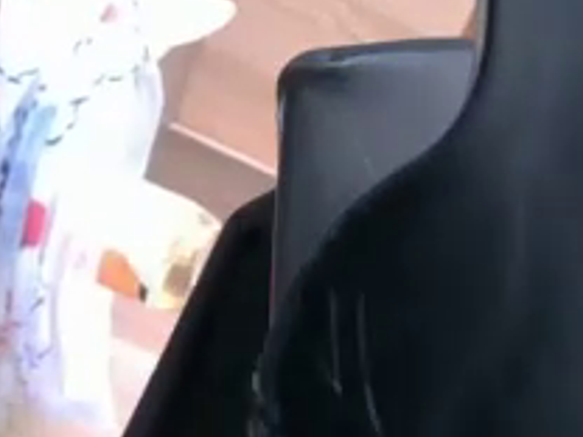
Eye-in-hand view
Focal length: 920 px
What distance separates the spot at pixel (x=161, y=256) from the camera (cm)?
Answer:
54.9 cm.
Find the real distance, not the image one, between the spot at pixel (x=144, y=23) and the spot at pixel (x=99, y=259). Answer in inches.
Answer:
5.5 in.
